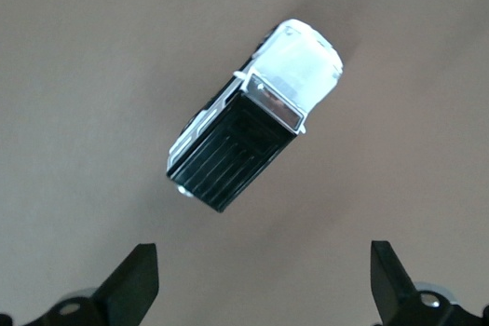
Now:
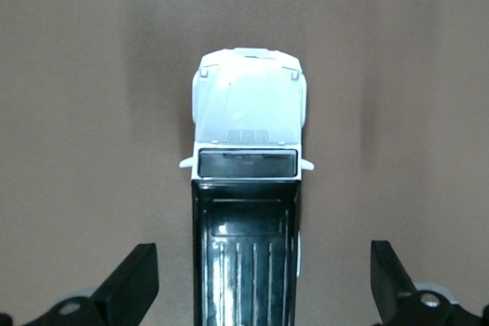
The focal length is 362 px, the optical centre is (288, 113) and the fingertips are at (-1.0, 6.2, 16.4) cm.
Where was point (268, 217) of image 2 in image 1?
[264, 141]
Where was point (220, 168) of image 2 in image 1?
[257, 93]
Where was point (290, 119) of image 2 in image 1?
[313, 96]
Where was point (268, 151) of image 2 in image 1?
[288, 104]
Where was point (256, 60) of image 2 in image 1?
[322, 48]
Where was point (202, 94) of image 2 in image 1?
[277, 43]
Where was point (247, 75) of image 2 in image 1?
[311, 53]
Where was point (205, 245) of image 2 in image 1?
[217, 129]
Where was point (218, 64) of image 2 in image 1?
[300, 33]
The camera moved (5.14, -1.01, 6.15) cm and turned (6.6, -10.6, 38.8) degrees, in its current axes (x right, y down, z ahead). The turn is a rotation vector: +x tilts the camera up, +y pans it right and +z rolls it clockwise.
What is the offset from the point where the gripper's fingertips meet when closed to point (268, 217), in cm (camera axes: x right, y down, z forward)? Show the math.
In image 1: (264, 141)
Lens distortion: small
Without the rotation = (264, 141) rotated by (-6.6, 10.6, -38.8) degrees = (364, 168)
Shift in x = 364 - 268 = 96 px
Pixels from centre = 364 - 288 = 76 px
Depth = (focal length × move right - pixels from centre × move ahead) / shift = (362 × 5.14 - 76 × 6.15) / 96 = (1860.68 - 467.4) / 96 = 1393.28 / 96 = 14.5 cm
Right of the camera = (x - centre x) × depth / focal length = (268 - 288) × 14.5 / 362 = -0.8 cm
Down from the camera = (y - centre y) × depth / focal length = (217 - 113) × 14.5 / 362 = 4.2 cm
Offset = (right, down, depth) - fingertips = (-0.8, 4.2, 14.5) - (-1.0, 6.2, 16.4) = (0.2, -2.0, -1.9) cm
Would the fingertips close on that exact spot? no
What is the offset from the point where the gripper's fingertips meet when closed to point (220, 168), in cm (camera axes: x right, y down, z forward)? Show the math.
In image 1: (257, 93)
Lens distortion: small
Without the rotation = (257, 93) rotated by (-6.6, 10.6, -38.8) degrees = (327, 134)
Shift in x = 327 - 220 = 107 px
Pixels from centre = 327 - 288 = 39 px
Depth = (focal length × move right - pixels from centre × move ahead) / shift = (362 × 5.14 - 39 × 6.15) / 107 = (1860.68 - 239.85) / 107 = 1620.83 / 107 = 15.1 cm
Right of the camera = (x - centre x) × depth / focal length = (220 - 288) × 15.1 / 362 = -2.8 cm
Down from the camera = (y - centre y) × depth / focal length = (168 - 113) × 15.1 / 362 = 2.3 cm
Offset = (right, down, depth) - fingertips = (-2.8, 2.3, 15.1) - (-1.0, 6.2, 16.4) = (-1.8, -3.9, -1.3) cm
Would the fingertips close on that exact spot? no
